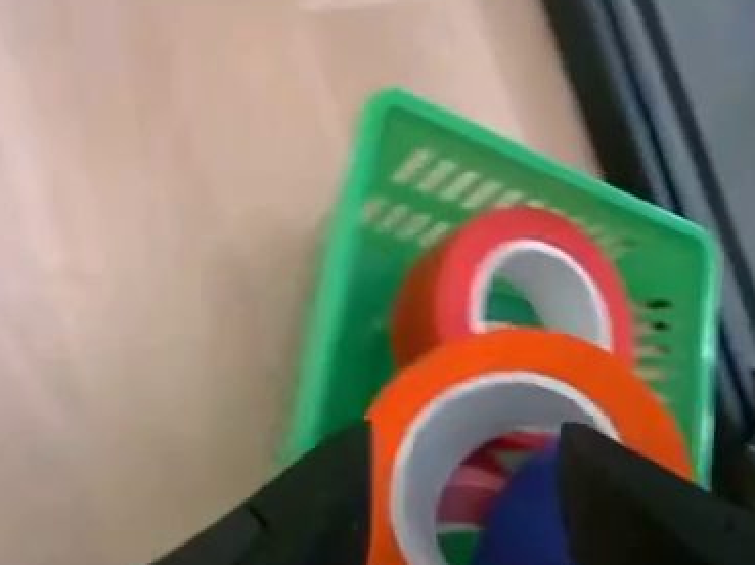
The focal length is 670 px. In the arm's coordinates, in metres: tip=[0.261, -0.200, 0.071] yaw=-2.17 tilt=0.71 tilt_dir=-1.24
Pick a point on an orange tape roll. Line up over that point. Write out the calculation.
Orange tape roll: pixel (510, 492)
Going straight down, the gripper lands at: (432, 458)
Offset right in the picture ≈ 0.020 m
Offset up in the picture ≈ -0.007 m
Picture right, in the arm's axes = (cos(yaw), sin(yaw)) = (cos(-2.17), sin(-2.17)) = (-0.564, -0.826)
Picture up, in the arm's axes = (-sin(yaw), cos(yaw)) = (0.826, -0.564)
Move = offset right * picture right + offset up * picture up = 0.020 * (-0.564, -0.826) + (-0.007) * (0.826, -0.564) = (-0.017, -0.013) m
Goal = tip + move = (0.261, -0.200) + (-0.017, -0.013) = (0.244, -0.213) m
Distance to move = sqrt((-0.017)^2 + (-0.013)^2) = 0.021 m
Lined up before moving (within 0.02 m)? 0.021 >= 0.02, so no
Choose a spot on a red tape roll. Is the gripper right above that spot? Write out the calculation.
Red tape roll: pixel (514, 279)
Going straight down, the gripper lands at: (432, 458)
Offset right in the picture ≈ 0.038 m
Offset up in the picture ≈ 0.045 m
Picture right, in the arm's axes = (cos(yaw), sin(yaw)) = (cos(-2.17), sin(-2.17)) = (-0.564, -0.826)
Picture up, in the arm's axes = (-sin(yaw), cos(yaw)) = (0.826, -0.564)
Move = offset right * picture right + offset up * picture up = 0.038 * (-0.564, -0.826) + 0.045 * (0.826, -0.564) = (0.016, -0.057) m
Goal = tip + move = (0.261, -0.200) + (0.016, -0.057) = (0.277, -0.257) m
Distance to move = sqrt(0.016^2 + (-0.057)^2) = 0.059 m
Lined up (within 0.02 m)? 0.059 >= 0.02, so no
